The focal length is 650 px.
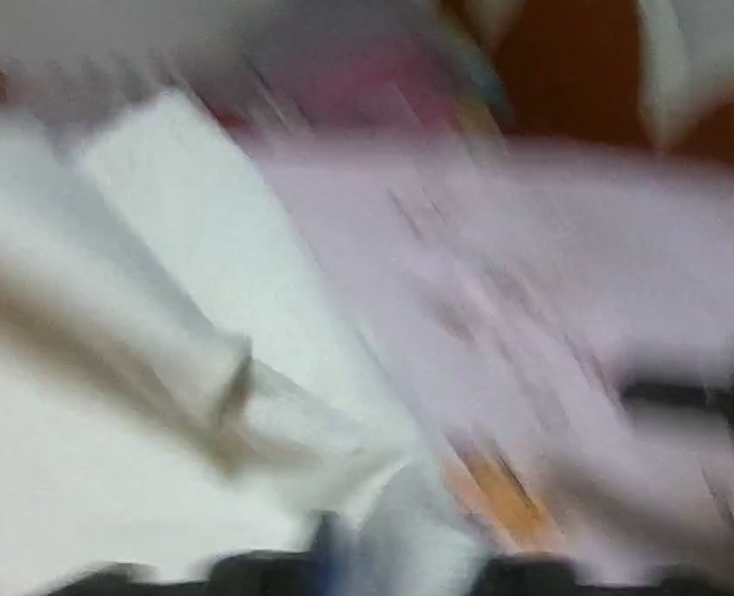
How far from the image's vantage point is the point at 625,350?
428 millimetres

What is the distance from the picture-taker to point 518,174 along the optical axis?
668 millimetres

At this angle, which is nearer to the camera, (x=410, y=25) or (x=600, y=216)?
(x=600, y=216)

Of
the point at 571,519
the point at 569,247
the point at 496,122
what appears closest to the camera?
the point at 571,519

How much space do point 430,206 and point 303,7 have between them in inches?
53.55

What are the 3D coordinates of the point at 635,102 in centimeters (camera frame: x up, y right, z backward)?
(42.0, 54.9, -123.7)

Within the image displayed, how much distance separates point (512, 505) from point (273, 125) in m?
1.247

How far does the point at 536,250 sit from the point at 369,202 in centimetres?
14.3

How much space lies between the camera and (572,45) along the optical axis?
1386 mm

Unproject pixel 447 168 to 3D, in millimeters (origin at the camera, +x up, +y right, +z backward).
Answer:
(128, 78, -629)

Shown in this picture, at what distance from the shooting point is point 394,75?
55.05 inches

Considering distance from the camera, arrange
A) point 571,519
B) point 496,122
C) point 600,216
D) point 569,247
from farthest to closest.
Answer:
point 496,122 → point 600,216 → point 569,247 → point 571,519

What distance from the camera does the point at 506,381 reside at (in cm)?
37.3

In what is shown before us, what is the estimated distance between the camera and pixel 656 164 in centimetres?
120.1

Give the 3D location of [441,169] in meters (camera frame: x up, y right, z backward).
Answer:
(0.126, 0.071, -0.626)

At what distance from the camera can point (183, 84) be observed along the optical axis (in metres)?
1.678

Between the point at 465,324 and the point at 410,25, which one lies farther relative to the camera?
the point at 410,25

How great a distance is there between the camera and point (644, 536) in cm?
28.6

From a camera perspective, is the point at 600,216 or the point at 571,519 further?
the point at 600,216

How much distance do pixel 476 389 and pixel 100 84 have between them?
62.10 inches

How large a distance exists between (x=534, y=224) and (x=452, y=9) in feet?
4.872

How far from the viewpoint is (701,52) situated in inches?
44.17

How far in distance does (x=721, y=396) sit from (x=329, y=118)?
1.255 meters
